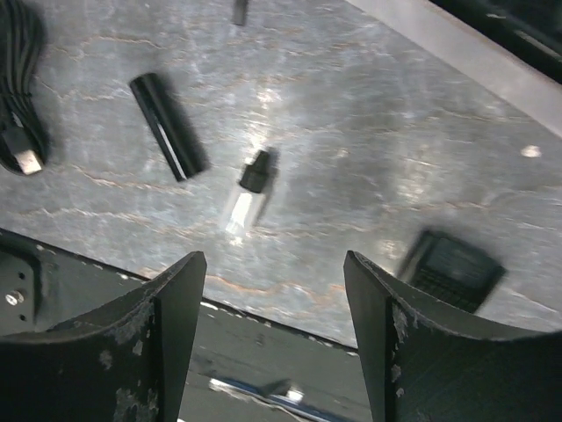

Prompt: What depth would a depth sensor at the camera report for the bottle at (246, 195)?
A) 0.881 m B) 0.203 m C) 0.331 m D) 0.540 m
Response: B)

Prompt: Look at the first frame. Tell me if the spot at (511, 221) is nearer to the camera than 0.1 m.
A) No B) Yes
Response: A)

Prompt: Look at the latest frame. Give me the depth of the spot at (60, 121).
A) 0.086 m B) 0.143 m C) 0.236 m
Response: C)

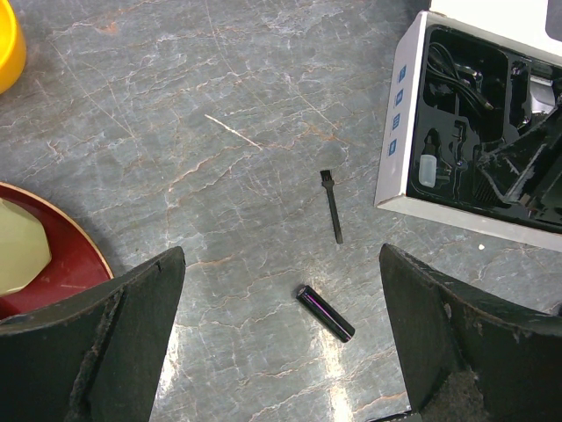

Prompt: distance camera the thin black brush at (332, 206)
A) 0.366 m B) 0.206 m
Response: A)

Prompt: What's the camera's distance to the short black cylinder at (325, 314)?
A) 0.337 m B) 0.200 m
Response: A)

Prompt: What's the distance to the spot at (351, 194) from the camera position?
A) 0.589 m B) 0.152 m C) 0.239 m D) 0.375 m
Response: D)

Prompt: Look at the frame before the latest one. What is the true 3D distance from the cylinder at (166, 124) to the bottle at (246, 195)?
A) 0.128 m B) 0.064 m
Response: B)

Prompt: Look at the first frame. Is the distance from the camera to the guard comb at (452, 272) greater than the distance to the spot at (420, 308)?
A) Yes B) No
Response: A)

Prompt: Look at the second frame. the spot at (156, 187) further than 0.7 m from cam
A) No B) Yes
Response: A)

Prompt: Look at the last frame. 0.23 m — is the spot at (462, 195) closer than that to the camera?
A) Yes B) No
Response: B)

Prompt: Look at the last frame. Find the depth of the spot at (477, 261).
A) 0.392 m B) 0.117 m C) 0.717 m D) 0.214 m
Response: A)

